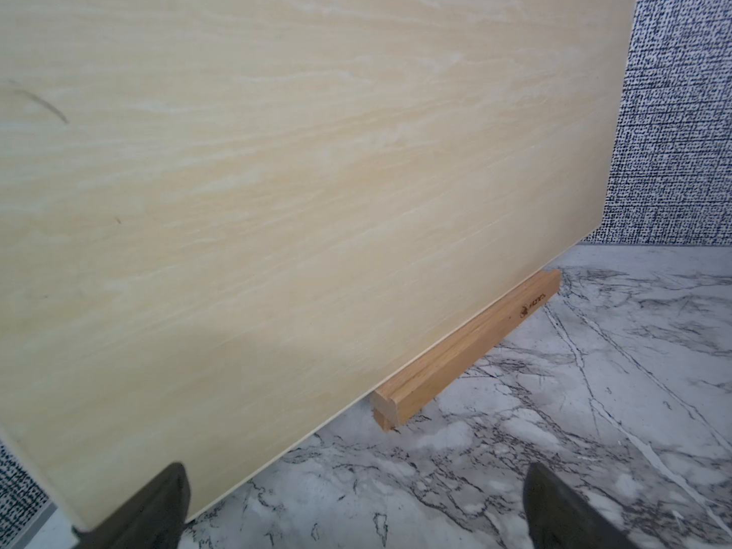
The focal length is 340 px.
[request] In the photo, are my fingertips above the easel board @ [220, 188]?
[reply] no
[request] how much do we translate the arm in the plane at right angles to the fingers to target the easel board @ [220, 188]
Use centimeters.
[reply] left: 4 / up: 6
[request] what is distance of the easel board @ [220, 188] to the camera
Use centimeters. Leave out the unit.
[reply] 12
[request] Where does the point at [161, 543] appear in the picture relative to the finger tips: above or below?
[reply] below
